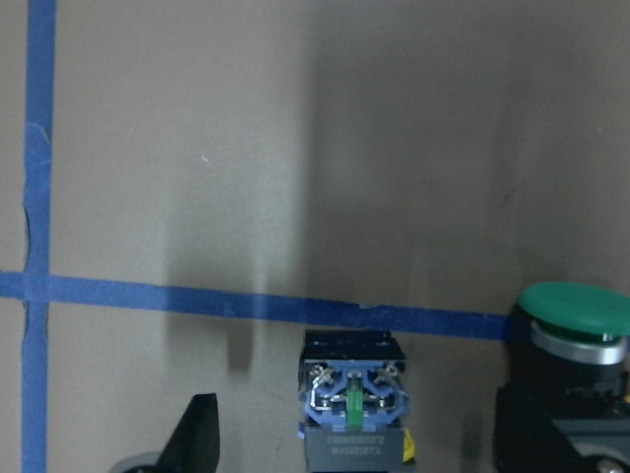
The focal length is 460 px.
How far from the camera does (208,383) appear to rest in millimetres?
175

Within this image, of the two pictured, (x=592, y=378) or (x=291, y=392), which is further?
(x=291, y=392)

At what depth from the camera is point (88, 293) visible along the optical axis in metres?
0.17

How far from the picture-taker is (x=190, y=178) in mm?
166

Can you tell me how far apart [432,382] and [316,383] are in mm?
54

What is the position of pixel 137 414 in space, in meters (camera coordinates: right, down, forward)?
(-0.070, 0.068, 0.176)

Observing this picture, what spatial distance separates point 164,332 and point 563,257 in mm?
153

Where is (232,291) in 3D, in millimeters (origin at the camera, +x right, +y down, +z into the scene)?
(-32, 20, 171)

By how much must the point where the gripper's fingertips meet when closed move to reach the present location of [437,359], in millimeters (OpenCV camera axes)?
(34, -11, 15)

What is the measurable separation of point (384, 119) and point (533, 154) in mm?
56

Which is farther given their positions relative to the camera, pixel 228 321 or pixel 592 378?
pixel 228 321

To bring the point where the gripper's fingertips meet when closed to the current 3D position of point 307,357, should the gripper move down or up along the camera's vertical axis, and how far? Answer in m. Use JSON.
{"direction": "up", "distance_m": 0.019}

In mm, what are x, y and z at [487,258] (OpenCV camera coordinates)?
(64, 8, 171)

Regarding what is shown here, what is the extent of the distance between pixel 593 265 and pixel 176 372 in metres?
0.16

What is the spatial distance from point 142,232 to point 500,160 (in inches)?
5.27

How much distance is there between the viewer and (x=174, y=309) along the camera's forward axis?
0.17m

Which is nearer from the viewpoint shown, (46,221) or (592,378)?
(592,378)

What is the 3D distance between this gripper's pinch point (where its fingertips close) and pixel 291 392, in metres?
0.03

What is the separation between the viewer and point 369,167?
166 mm

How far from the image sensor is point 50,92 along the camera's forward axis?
161mm

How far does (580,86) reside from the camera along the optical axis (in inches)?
6.44

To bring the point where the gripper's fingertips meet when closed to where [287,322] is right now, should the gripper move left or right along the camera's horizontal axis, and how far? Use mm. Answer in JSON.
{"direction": "left", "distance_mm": 24}

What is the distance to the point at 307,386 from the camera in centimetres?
14.8

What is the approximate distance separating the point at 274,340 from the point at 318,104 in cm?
8.9

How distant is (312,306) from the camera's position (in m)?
0.17
